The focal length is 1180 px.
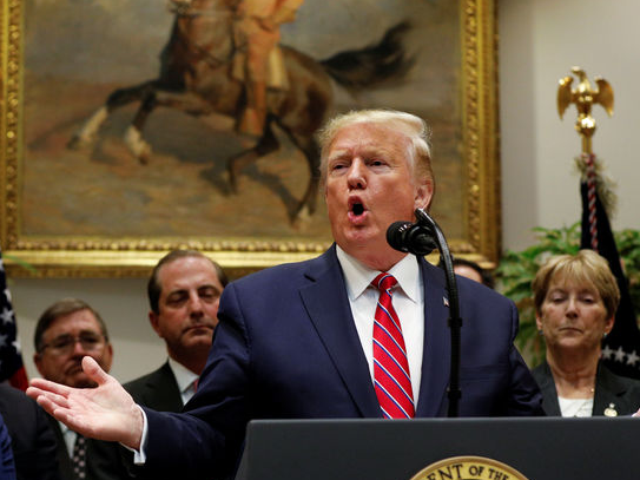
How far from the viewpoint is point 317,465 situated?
5.94 feet

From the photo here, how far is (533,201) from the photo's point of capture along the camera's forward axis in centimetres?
698

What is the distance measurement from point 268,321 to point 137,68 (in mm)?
4557

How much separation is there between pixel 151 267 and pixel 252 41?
4.77ft

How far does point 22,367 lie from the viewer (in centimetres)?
557

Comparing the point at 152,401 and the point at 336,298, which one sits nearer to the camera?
the point at 336,298

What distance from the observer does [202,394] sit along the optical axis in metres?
2.40

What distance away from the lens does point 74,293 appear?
656cm

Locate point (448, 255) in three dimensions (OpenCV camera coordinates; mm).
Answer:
(234, 28, 2150)

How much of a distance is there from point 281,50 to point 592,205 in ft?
6.85

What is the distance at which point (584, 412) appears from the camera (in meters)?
4.33

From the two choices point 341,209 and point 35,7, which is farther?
point 35,7

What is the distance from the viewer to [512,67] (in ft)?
23.5

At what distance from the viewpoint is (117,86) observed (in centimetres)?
674

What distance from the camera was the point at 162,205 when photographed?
6721 mm

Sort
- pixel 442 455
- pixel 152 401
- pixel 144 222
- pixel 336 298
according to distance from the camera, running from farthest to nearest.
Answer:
pixel 144 222 > pixel 152 401 > pixel 336 298 > pixel 442 455

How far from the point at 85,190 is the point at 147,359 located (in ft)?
3.33

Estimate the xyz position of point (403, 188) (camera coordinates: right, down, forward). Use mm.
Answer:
(188, -116, 2646)

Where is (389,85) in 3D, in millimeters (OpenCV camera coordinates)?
(414, -919, 7023)

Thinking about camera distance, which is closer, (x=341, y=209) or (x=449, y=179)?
(x=341, y=209)

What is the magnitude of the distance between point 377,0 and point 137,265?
2.14 m

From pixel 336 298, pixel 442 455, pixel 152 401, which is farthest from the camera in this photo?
pixel 152 401

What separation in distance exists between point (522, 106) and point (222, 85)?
1803mm
